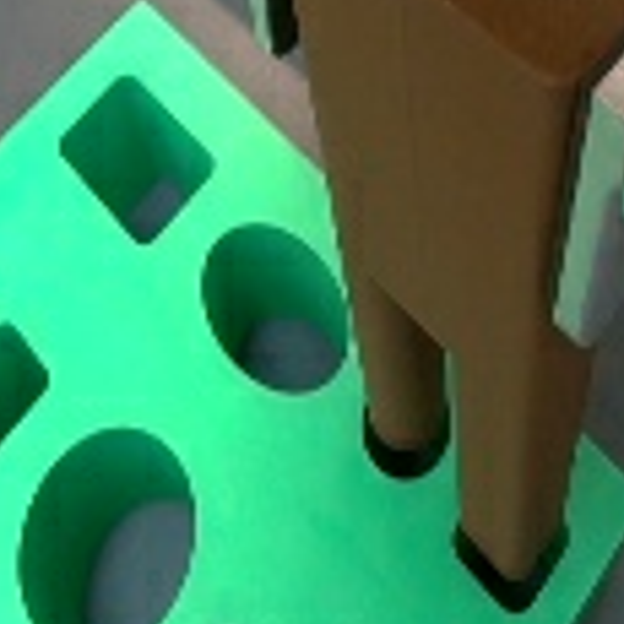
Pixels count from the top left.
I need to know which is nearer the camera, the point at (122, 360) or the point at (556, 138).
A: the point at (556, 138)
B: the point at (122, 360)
A
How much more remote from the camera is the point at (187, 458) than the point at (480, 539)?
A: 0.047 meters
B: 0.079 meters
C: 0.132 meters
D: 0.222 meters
A
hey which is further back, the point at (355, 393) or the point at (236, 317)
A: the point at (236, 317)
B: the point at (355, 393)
A
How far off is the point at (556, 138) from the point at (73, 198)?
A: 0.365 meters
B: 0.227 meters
B
